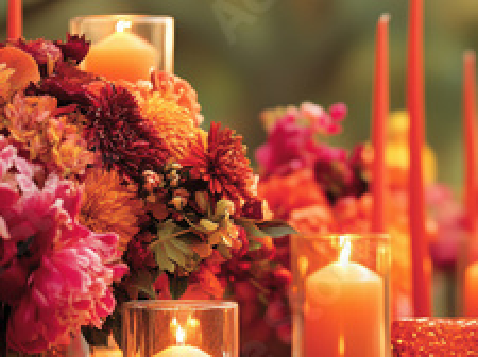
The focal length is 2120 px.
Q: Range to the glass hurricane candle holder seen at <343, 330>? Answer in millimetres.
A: 1616 millimetres
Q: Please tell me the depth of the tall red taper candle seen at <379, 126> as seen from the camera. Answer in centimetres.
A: 175.6 centimetres
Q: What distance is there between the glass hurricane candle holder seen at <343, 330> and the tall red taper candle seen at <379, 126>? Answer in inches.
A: 8.7 inches
